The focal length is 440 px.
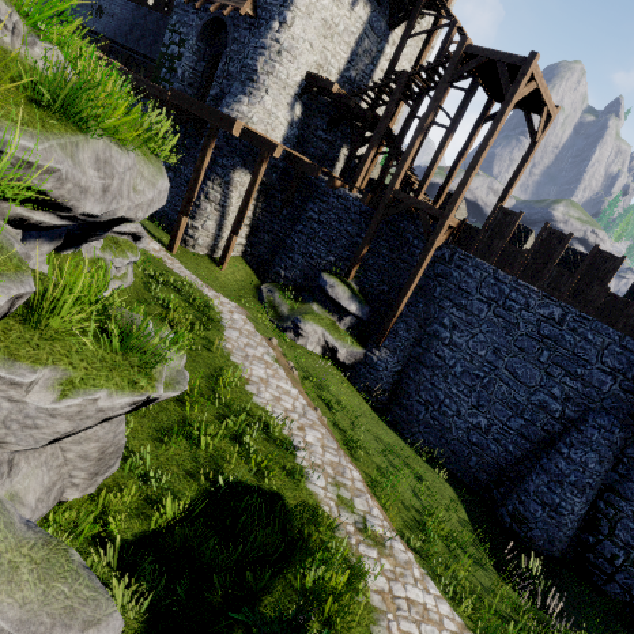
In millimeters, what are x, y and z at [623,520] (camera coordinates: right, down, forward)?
(10193, 6758, 13120)

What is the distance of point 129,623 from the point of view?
15.8 ft

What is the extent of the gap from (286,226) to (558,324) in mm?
13190

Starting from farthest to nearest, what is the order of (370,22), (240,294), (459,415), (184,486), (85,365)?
(370,22)
(240,294)
(459,415)
(184,486)
(85,365)

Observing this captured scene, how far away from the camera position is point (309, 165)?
21.0 meters

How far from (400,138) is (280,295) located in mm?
9356

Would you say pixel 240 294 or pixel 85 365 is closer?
pixel 85 365

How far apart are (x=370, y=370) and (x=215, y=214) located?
9968 millimetres

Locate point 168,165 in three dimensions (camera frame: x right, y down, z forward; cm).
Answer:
(-751, -767, 2381)

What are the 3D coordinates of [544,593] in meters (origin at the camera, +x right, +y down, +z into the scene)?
(6.43, 7.82, 11.20)

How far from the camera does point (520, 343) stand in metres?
15.8

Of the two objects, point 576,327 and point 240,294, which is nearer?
point 576,327

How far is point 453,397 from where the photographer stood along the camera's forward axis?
17265mm

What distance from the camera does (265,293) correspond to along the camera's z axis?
67.4ft

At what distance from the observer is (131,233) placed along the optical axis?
487 inches

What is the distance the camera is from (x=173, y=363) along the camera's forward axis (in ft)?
30.5

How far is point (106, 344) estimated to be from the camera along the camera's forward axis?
17.8 feet

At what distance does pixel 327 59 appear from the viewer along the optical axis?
2197 cm

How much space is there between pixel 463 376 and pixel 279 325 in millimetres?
7922

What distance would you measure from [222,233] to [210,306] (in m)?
7.27

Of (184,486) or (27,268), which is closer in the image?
(27,268)

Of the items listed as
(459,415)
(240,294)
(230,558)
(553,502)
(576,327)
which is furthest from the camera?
(240,294)

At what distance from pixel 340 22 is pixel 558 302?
54.2 feet
